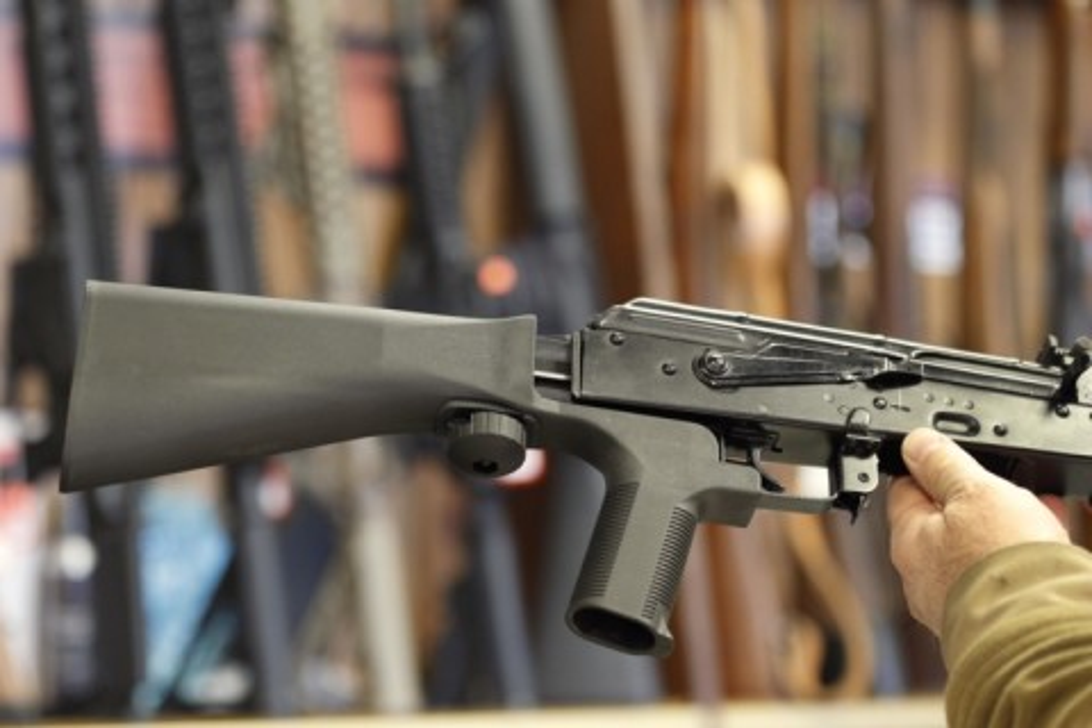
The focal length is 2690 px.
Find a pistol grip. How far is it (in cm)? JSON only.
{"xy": [633, 569], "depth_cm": 151.7}
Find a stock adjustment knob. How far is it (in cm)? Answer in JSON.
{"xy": [487, 442], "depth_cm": 150.6}
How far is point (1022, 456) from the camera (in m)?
1.62
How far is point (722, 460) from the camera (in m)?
1.55
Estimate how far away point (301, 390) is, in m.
1.50
